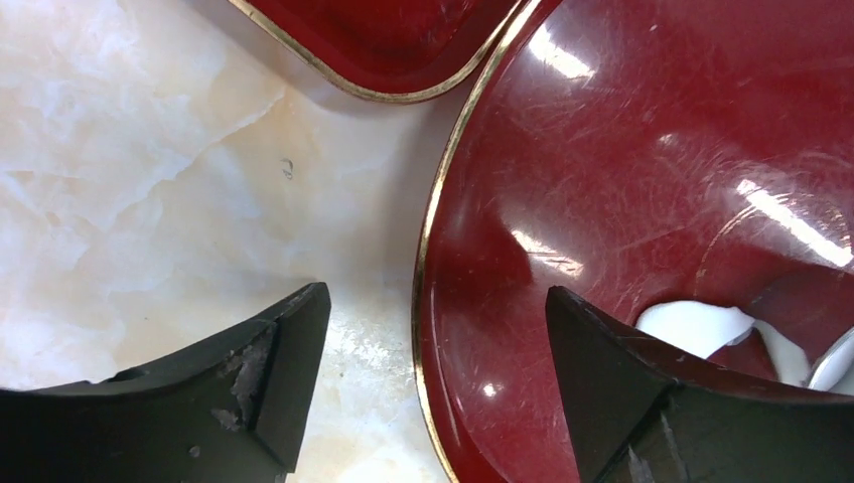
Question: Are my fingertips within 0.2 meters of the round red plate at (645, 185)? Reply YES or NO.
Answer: YES.

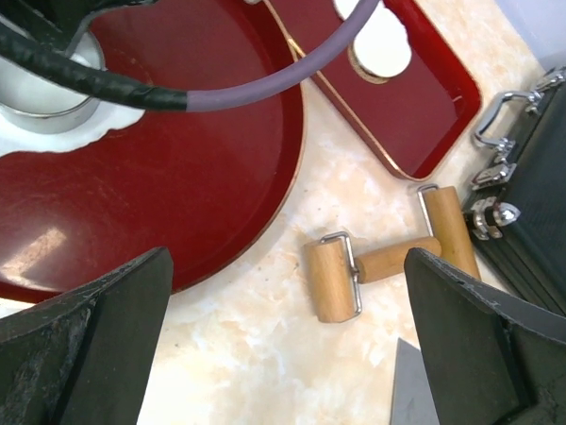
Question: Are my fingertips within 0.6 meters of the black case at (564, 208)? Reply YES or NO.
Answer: YES.

